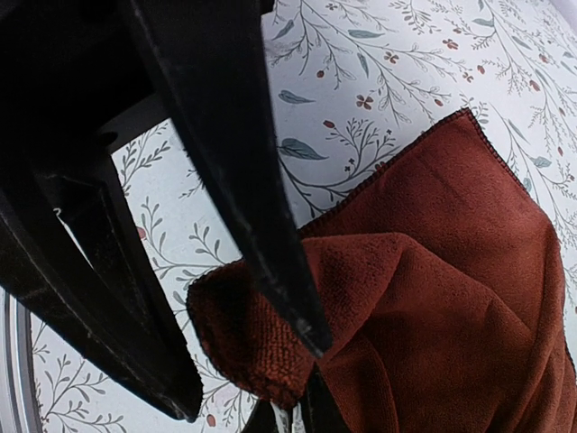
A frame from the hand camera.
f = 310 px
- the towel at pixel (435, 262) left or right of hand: right
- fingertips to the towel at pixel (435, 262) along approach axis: 6.9 cm
